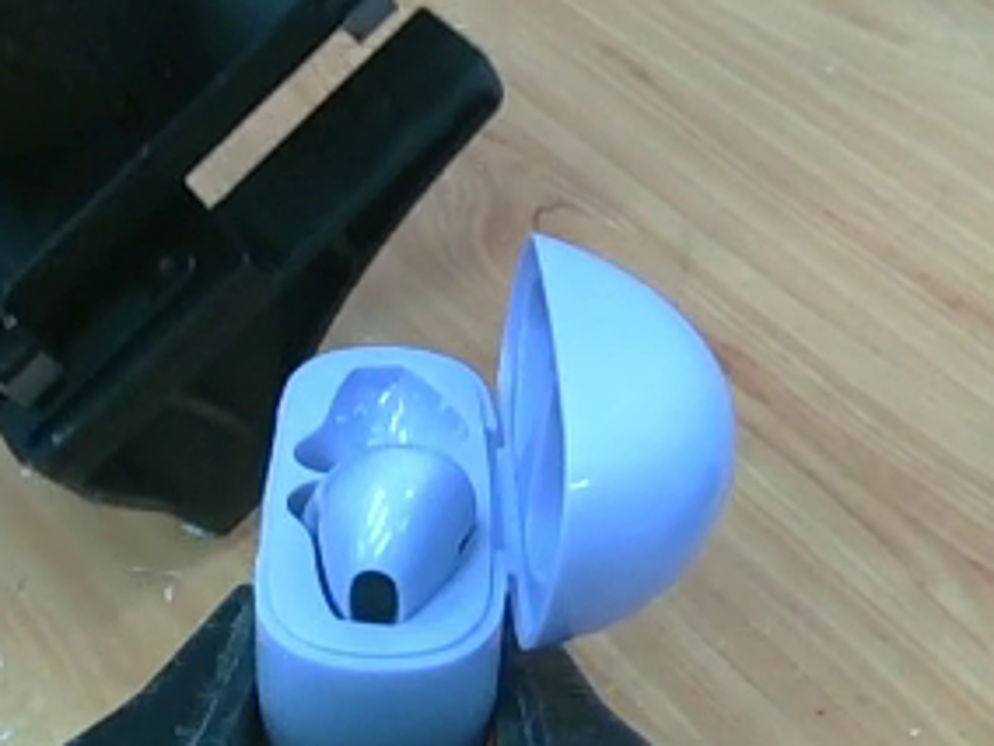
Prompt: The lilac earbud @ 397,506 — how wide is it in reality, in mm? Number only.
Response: 14

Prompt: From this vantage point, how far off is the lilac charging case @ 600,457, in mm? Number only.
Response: 101

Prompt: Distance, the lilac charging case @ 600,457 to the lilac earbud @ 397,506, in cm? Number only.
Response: 1.8

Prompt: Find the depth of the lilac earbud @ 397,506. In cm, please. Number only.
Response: 11.0

